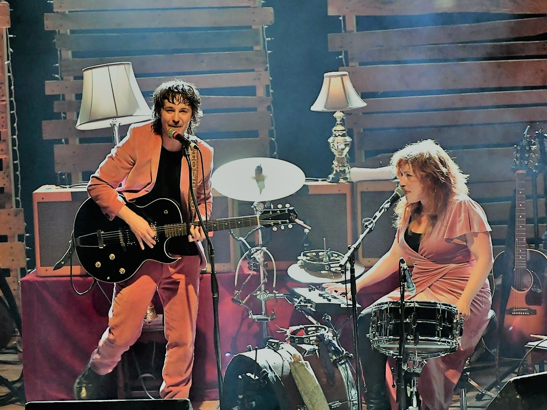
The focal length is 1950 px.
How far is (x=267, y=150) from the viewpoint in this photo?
1551 cm

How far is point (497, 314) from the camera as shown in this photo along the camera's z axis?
42.7 feet

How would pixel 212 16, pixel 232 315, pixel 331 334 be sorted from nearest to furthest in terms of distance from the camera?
1. pixel 331 334
2. pixel 232 315
3. pixel 212 16

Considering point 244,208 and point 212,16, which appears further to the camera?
point 212,16

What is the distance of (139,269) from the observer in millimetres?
11519

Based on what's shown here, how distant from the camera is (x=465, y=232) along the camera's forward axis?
1113 centimetres

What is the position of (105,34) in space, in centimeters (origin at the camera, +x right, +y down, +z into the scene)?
(-136, -139, 1582)

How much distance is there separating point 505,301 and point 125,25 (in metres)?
4.30

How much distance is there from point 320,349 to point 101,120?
2722 mm

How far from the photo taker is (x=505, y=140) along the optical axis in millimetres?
15616

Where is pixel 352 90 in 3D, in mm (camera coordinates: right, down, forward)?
(563, -818, 13944)

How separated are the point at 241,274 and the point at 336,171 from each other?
970mm

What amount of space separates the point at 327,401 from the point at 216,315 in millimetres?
1667

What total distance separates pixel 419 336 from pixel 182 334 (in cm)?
215

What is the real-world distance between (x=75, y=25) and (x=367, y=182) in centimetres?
341

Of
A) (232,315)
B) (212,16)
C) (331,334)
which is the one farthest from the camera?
(212,16)

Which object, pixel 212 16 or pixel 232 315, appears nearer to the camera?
pixel 232 315

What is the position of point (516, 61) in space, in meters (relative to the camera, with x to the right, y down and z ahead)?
(1.93, -1.14, 15.54)

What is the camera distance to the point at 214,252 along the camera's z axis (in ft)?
43.2

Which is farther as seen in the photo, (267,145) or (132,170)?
(267,145)

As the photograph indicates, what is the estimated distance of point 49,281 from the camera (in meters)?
13.0

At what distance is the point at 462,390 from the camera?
1189 centimetres

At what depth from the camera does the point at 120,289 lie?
462 inches
